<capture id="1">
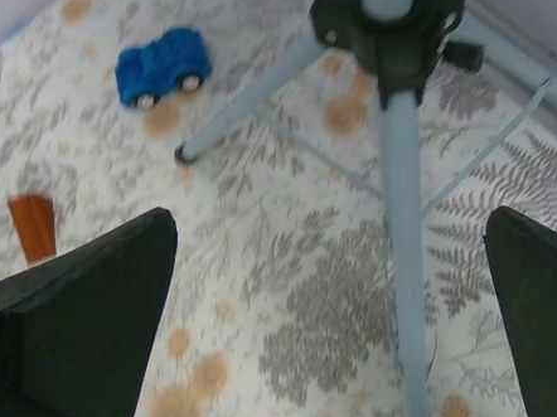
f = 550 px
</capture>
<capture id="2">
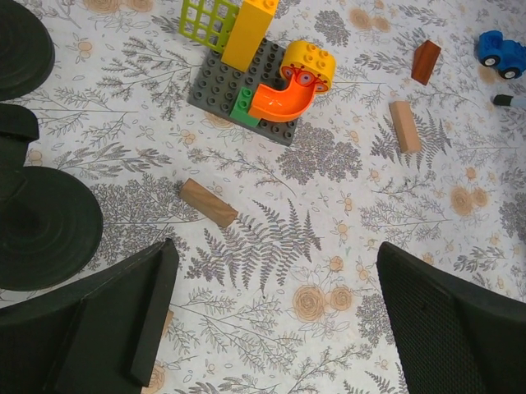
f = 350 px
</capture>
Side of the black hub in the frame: left.
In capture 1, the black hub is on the right.
